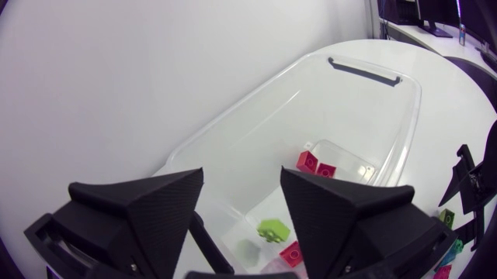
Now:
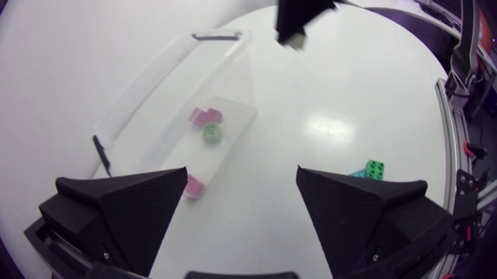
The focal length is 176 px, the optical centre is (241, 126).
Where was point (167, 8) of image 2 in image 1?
[261, 17]
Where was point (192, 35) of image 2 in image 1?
[328, 58]
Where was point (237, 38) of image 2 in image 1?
[396, 83]
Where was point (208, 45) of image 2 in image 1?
[347, 76]
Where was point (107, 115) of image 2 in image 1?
[194, 143]
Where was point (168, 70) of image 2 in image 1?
[290, 96]
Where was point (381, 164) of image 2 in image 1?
out of view
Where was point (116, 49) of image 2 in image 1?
[197, 48]
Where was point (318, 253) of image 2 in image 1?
out of view
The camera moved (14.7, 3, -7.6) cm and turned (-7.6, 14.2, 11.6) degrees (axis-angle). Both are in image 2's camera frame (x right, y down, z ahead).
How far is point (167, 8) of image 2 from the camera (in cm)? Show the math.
Match in image 1: (261, 17)
Lens distortion: too large to triangulate
Estimated depth ≈ 50.6 cm
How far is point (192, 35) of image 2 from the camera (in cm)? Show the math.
Match in image 1: (328, 58)
Lens distortion: too large to triangulate
Estimated depth ≈ 32.2 cm
